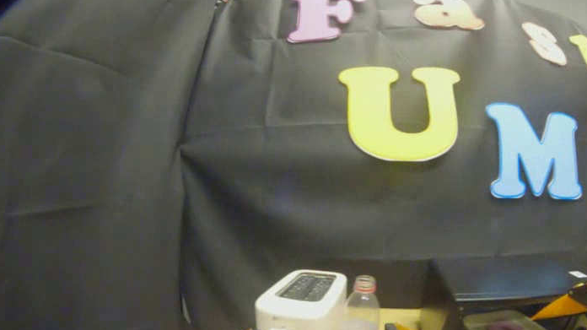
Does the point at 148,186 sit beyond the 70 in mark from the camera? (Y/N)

N

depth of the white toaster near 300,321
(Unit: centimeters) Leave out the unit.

35.7

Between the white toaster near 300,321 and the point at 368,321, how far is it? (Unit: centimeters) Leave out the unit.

11.1

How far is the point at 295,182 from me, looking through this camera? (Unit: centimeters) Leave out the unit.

76.2

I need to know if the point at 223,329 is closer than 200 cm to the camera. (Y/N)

Y

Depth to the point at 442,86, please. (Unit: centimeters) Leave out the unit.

68.5

